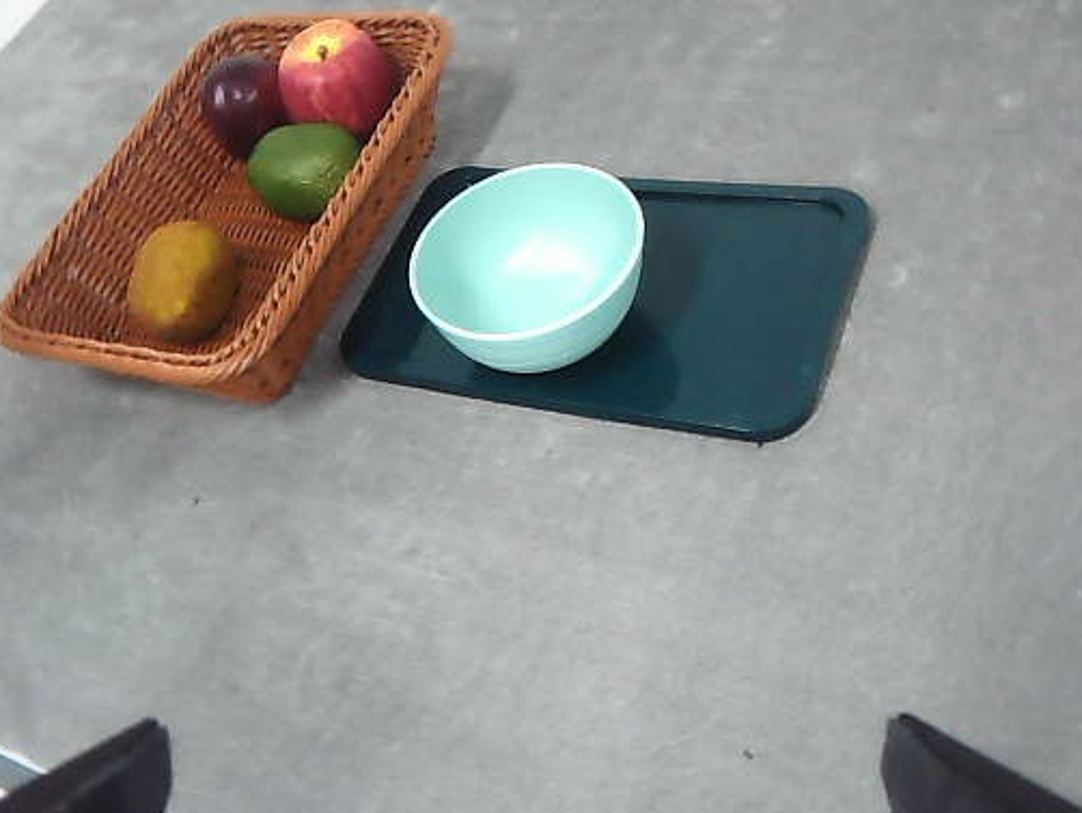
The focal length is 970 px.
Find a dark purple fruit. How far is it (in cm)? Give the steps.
Position in the image: (244, 98)
Opposite edges: (211, 122), (277, 81)
Size in the image = √((277 − 211)² + (122 − 81)²) = 78 px
Physical size ≈ 5.1 cm
Depth = focal length × physical size / size in the image = 970 × 5.1 / 78 = 63.4 cm
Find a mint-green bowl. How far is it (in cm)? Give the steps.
Position in the image: (531, 262)
Opposite edges: (408, 268), (641, 268)
Size in the image = 641 − 408 = 233 px
Physical size ≈ 11.9 cm
Depth = focal length × physical size / size in the image = 970 × 11.9 / 233 = 49.5 cm
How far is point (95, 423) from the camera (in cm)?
58.4
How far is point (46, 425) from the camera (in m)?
0.593
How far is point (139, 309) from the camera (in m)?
0.565
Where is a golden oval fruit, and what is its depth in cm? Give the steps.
Position in the image: (182, 279)
Opposite edges: (131, 269), (234, 295)
Size in the image = √((234 − 131)² + (295 − 269)²) = 106 px
Physical size ≈ 5.8 cm
Depth = focal length × physical size / size in the image = 970 × 5.8 / 106 = 53.1 cm
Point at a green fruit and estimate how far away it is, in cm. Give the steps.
Position in the image: (300, 164)
Opposite edges: (270, 208), (326, 123)
Size in the image = √((326 − 270)² + (208 − 123)²) = 102 px
Physical size ≈ 6.0 cm
Depth = focal length × physical size / size in the image = 970 × 6.0 / 102 = 57.1 cm
